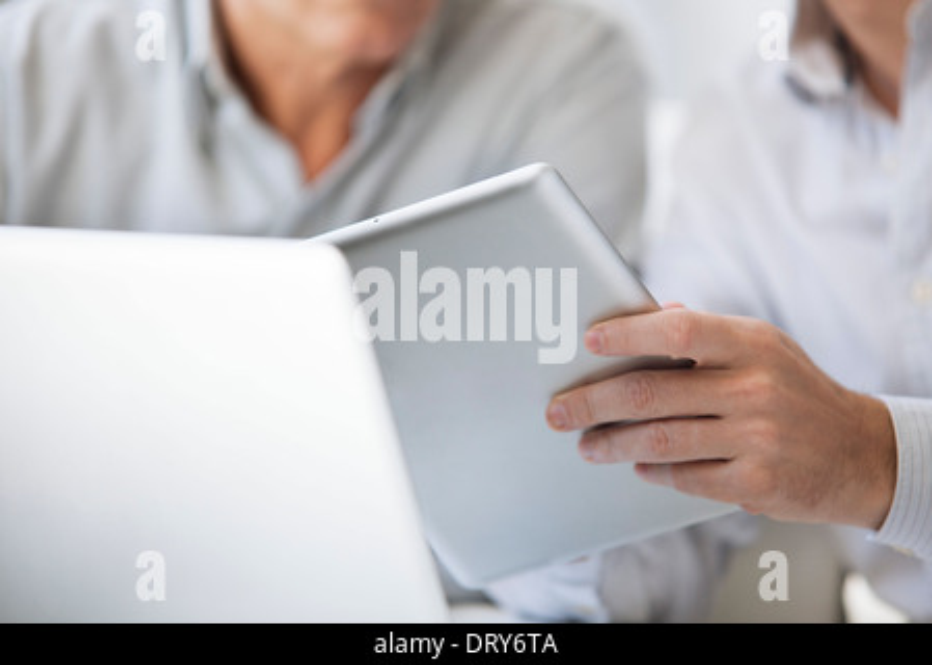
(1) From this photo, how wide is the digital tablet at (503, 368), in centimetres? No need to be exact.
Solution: 19
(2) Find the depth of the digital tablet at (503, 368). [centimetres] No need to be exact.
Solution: 99
